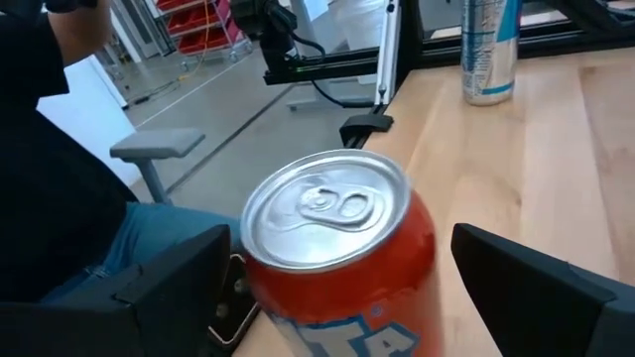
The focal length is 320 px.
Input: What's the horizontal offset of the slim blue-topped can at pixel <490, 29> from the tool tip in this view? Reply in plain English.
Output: 16 cm to the right or so.
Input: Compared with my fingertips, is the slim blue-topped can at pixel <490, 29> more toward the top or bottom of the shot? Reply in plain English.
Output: The slim blue-topped can at pixel <490, 29> is nearer the top of the shot than the fingertips.
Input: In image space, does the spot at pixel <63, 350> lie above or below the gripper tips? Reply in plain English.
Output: In the photo, the spot at pixel <63, 350> is below the gripper tips.
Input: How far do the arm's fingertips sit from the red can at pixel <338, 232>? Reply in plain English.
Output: Estimated at 2 cm.
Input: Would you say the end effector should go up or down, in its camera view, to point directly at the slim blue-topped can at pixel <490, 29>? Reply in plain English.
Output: Needs to go up.
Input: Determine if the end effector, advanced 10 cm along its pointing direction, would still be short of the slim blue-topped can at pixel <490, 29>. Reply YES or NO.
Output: YES.
